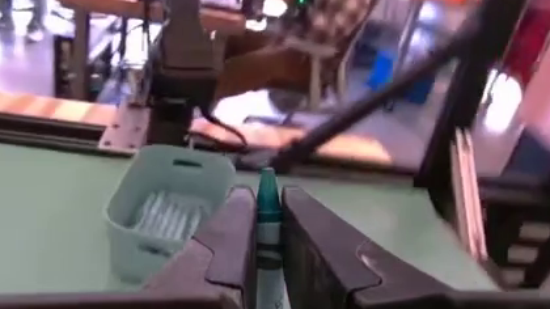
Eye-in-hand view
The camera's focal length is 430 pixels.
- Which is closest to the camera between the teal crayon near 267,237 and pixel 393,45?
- the teal crayon near 267,237
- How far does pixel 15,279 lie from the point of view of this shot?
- 33.7 centimetres
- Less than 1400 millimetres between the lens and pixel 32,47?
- no
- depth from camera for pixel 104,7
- 166.9 centimetres
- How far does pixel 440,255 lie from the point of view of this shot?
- 52.2 centimetres
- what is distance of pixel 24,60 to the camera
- 282.6 centimetres
